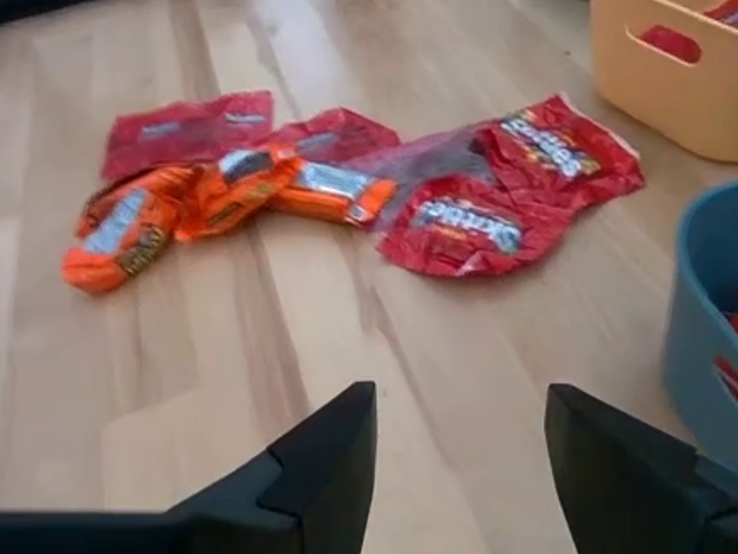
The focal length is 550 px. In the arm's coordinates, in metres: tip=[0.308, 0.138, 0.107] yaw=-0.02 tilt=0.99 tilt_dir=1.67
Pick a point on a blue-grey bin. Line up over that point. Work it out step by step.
Blue-grey bin: at (713, 406)
Going straight down, the gripper lands at: (497, 536)
Gap right in the image: about 0.077 m
Gap up in the image: about 0.032 m
Image right, in the arm's axes = (cos(yaw), sin(yaw)) = (cos(-0.02), sin(-0.02)) = (1.000, -0.020)
Image up, in the arm's axes = (-sin(yaw), cos(yaw)) = (0.020, 1.000)
Move = gap right * image right + gap up * image up = 0.077 * (1.000, -0.020) + 0.032 * (0.020, 1.000) = (0.078, 0.030) m
Target = tip + move = (0.308, 0.138) + (0.078, 0.030) = (0.386, 0.168) m
Distance to move = sqrt(0.078^2 + 0.030^2) = 0.084 m
Lined up before moving (within 0.02 m)? 0.084 >= 0.02, so no
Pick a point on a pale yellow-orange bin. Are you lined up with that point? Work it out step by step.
Pale yellow-orange bin: at (713, 83)
Going straight down, the gripper lands at: (497, 536)
Gap right in the image: about 0.123 m
Gap up in the image: about 0.193 m
Image right, in the arm's axes = (cos(yaw), sin(yaw)) = (cos(-0.02), sin(-0.02)) = (1.000, -0.020)
Image up, in the arm's axes = (-sin(yaw), cos(yaw)) = (0.020, 1.000)
Move = gap right * image right + gap up * image up = 0.123 * (1.000, -0.020) + 0.193 * (0.020, 1.000) = (0.127, 0.191) m
Target = tip + move = (0.308, 0.138) + (0.127, 0.191) = (0.435, 0.329) m
Distance to move = sqrt(0.127^2 + 0.191^2) = 0.229 m
Lined up (within 0.02 m)? 0.229 >= 0.02, so no
